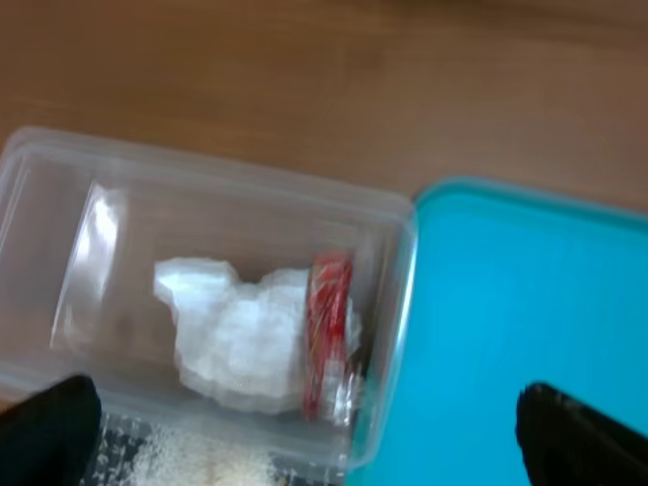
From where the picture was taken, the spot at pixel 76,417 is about 3.3 in away.
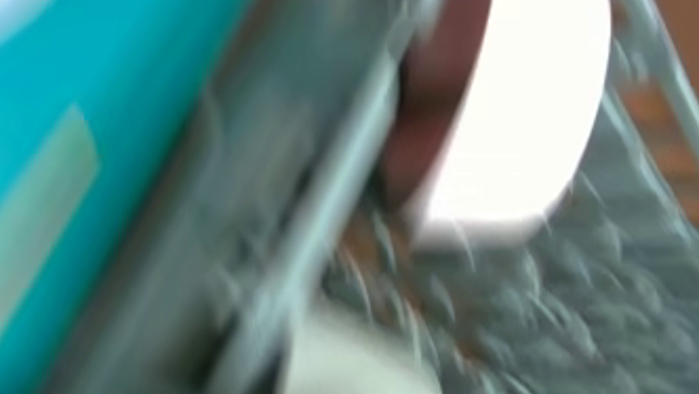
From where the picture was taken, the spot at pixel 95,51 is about 9.4 in away.
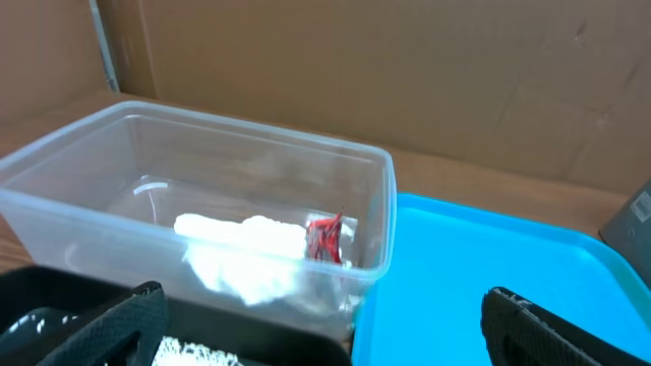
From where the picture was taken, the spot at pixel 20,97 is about 20.3 in away.
